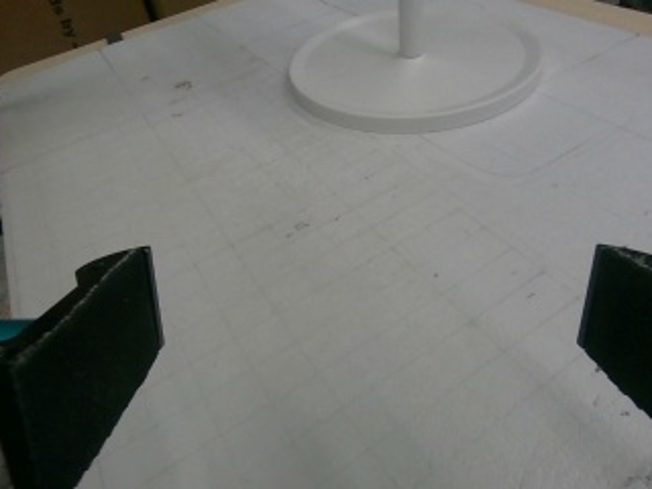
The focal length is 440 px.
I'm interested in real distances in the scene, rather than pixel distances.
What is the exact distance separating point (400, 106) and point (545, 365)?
0.204m

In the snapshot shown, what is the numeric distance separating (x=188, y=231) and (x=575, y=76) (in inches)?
11.98

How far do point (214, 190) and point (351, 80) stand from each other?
0.148 m

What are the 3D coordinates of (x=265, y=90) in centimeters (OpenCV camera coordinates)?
(-5.2, -13.4, 38.4)

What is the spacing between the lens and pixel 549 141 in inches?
11.21

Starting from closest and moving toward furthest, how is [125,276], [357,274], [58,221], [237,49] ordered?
[125,276] < [357,274] < [58,221] < [237,49]

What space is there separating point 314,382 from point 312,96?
23.1cm

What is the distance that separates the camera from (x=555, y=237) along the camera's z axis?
230 millimetres

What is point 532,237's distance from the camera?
0.760ft

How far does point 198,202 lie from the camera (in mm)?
288

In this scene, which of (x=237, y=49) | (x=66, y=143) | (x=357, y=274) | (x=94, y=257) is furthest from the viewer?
(x=237, y=49)

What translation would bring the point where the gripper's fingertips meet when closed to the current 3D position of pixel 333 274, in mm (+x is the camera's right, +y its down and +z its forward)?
(-4, 9, 119)

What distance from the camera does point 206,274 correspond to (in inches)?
9.59

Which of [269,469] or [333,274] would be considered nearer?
[269,469]

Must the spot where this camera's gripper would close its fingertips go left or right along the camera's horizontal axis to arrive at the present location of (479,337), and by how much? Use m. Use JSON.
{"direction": "right", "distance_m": 0.060}

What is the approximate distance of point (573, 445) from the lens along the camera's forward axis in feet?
0.530

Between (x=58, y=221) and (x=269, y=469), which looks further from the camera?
(x=58, y=221)

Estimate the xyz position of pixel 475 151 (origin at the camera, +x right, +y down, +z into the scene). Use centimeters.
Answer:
(9.7, -6.0, 28.7)

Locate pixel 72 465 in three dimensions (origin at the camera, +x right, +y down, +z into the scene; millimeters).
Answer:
(-37, 33, 64)

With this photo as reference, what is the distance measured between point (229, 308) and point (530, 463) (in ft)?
0.483

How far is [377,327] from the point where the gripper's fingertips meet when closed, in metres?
0.101

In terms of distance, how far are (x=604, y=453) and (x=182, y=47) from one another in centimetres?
50.1

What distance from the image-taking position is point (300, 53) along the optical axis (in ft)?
1.321

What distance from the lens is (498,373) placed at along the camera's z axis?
7.22 inches

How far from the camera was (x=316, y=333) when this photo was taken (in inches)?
8.21

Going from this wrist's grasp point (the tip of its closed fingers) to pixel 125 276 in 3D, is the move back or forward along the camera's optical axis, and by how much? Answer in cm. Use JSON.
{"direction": "back", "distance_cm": 2.8}

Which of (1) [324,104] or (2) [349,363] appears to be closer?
(2) [349,363]
